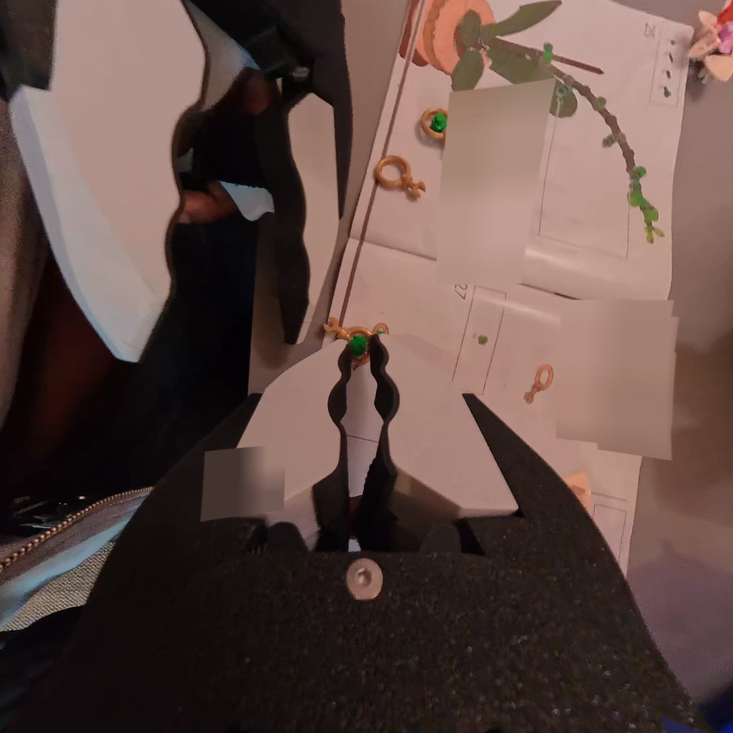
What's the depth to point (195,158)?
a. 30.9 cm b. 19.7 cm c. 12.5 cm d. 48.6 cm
c.
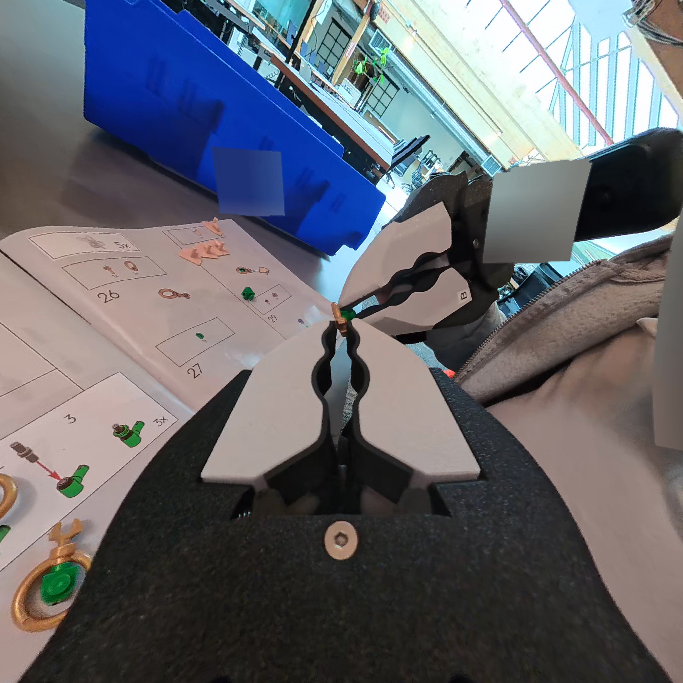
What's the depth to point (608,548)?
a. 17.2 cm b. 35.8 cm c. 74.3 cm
a.
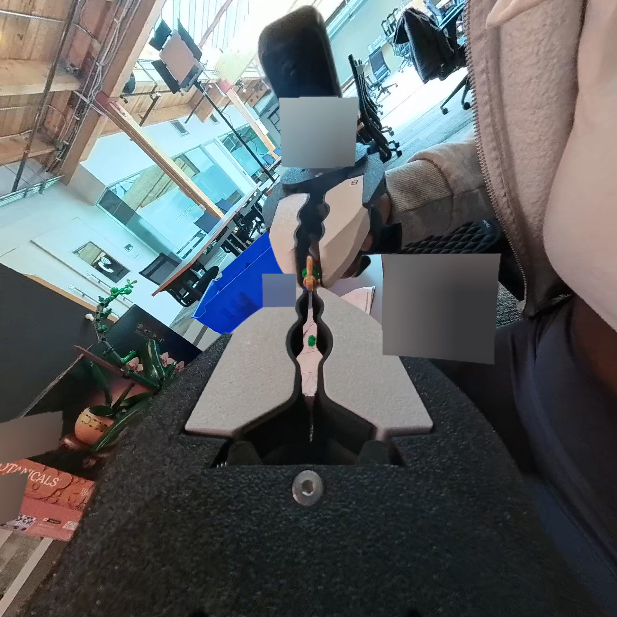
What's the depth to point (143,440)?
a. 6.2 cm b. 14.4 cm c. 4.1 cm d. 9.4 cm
a.
